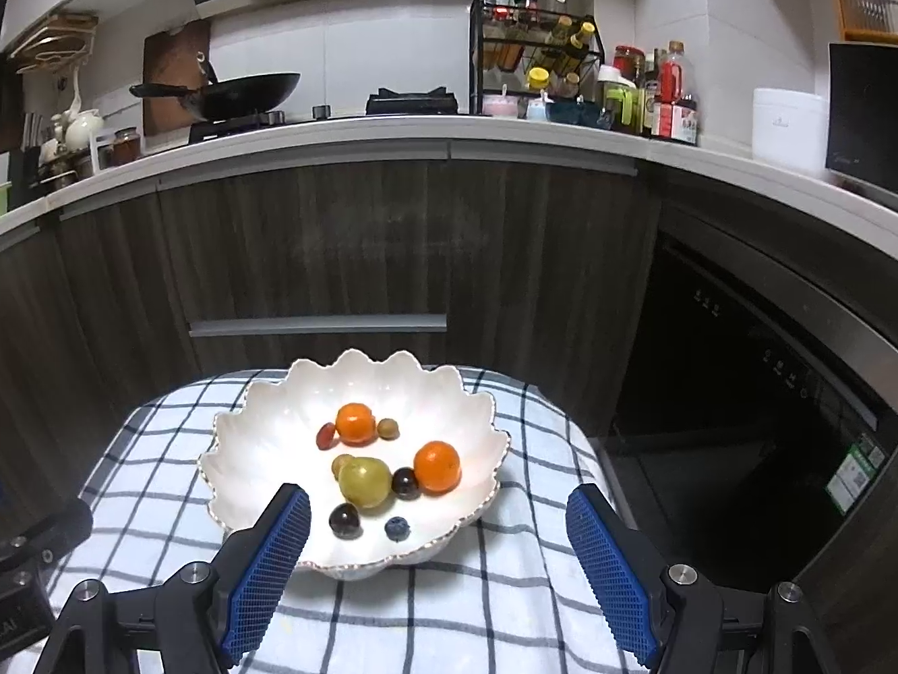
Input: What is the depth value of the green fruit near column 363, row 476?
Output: 35 centimeters
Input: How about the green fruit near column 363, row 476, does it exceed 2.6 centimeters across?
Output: yes
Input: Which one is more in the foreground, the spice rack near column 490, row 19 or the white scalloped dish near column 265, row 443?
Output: the white scalloped dish
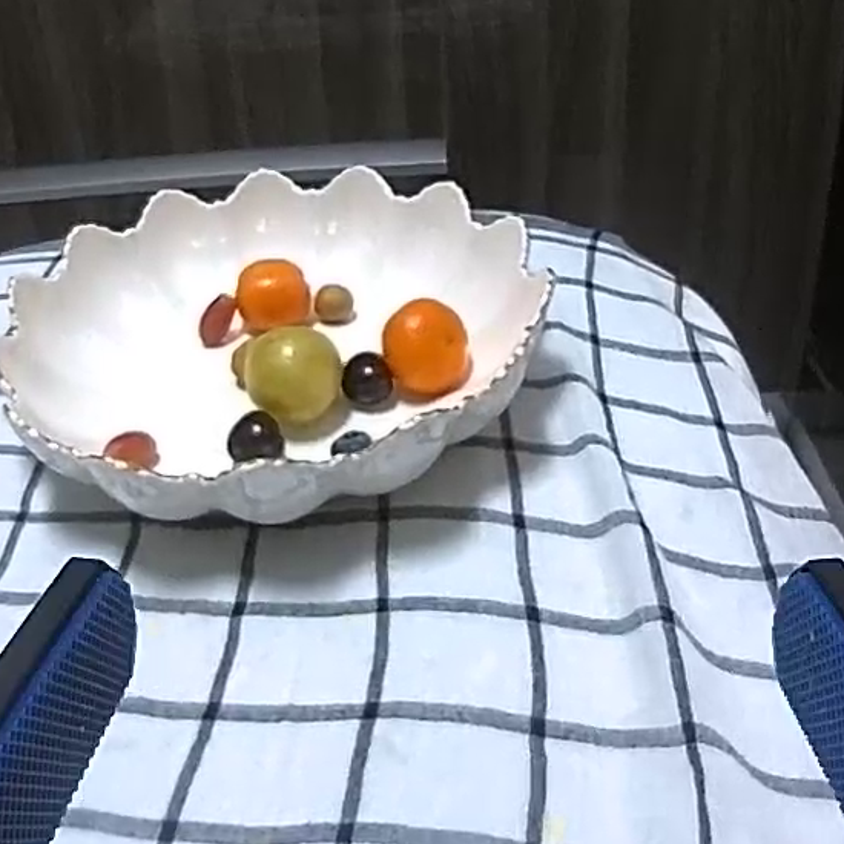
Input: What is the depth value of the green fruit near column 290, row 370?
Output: 44 centimeters
